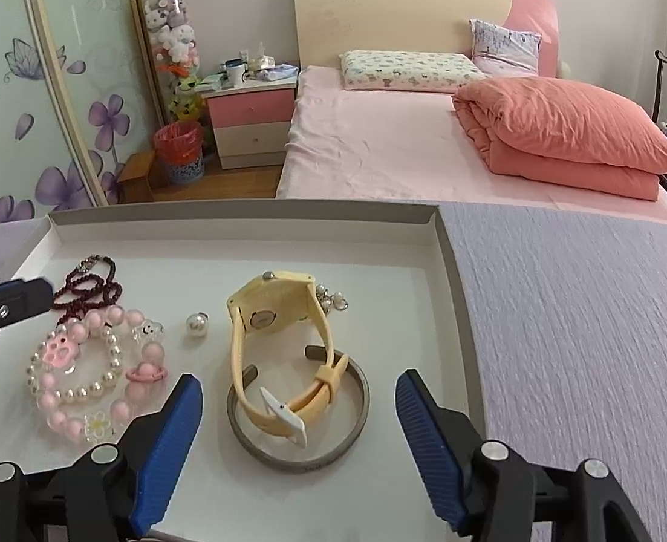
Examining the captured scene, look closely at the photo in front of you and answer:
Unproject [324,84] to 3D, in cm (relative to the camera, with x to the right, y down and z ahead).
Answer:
(-2.7, -85.2, 155.5)

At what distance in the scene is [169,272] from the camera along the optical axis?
0.799ft

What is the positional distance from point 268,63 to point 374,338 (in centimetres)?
189.5

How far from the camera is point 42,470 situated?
0.431 feet

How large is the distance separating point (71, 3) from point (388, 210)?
1751 millimetres

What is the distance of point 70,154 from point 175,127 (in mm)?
681

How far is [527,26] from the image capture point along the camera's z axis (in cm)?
154.8

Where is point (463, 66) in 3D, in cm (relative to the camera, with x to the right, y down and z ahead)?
(63.2, -96.1, 150.0)

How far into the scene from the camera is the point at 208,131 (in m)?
1.87

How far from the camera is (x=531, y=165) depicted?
90.8cm

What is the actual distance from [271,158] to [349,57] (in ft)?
2.17

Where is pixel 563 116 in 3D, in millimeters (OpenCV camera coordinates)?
(636, -422, 815)

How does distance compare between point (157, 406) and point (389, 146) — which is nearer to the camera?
point (157, 406)

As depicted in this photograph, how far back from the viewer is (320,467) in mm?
148

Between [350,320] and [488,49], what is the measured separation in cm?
198.7

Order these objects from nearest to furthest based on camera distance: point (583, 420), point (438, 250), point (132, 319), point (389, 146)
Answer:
point (583, 420) < point (132, 319) < point (438, 250) < point (389, 146)

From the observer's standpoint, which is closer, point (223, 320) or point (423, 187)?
point (223, 320)

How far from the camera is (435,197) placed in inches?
34.18

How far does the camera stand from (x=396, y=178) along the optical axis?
93.4 centimetres

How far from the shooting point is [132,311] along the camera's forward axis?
199 mm

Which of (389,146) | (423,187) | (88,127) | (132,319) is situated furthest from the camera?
(88,127)

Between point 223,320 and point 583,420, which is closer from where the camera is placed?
point 583,420

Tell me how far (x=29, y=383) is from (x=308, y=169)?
2.915 feet
